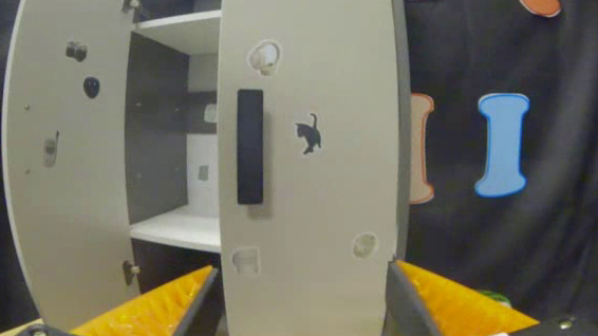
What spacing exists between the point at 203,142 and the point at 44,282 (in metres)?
0.551

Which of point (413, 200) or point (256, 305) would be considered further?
point (413, 200)

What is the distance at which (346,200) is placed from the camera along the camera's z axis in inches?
18.51

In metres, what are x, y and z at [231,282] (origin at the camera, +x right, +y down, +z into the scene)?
(-0.088, 0.176, 0.426)

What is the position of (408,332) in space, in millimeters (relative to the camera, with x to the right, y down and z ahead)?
(44, 78, 119)

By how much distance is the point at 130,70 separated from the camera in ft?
1.852

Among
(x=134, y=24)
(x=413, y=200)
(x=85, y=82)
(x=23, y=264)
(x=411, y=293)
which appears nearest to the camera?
(x=411, y=293)

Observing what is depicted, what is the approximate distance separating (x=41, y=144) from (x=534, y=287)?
129.1 centimetres

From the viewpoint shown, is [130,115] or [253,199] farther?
[130,115]

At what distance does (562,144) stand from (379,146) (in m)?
0.699

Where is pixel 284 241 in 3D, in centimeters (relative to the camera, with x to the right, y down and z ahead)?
(-1.9, 11.3, 44.7)

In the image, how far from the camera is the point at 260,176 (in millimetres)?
399

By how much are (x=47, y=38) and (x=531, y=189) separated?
1.145 meters

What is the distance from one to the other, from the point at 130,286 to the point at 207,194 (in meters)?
0.342

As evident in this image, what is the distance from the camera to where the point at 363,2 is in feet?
1.405

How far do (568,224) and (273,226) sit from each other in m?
0.932

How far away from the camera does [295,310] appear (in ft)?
1.550

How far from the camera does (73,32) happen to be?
39.5 cm

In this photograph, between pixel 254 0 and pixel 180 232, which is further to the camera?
pixel 180 232

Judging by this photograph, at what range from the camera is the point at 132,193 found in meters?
0.612

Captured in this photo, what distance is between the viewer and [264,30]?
0.382 m

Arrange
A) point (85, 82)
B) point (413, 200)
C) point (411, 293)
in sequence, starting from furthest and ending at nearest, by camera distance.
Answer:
1. point (413, 200)
2. point (85, 82)
3. point (411, 293)

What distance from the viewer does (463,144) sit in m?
0.814
